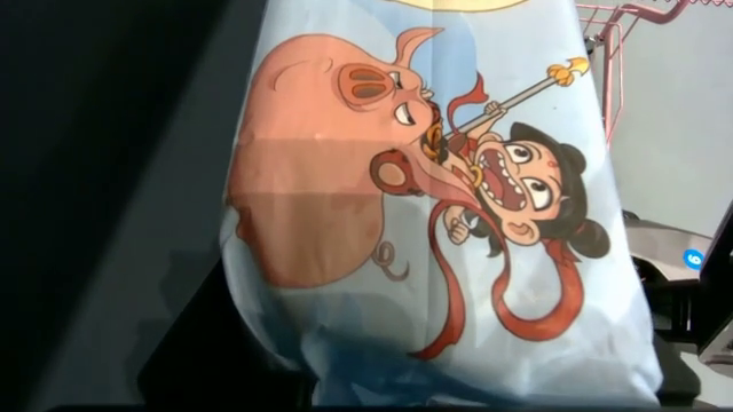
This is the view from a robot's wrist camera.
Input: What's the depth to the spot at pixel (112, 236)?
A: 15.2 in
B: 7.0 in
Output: B
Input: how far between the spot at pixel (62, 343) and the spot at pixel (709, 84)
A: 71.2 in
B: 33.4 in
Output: A
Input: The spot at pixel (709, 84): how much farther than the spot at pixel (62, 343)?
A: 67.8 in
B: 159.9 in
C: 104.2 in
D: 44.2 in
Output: D
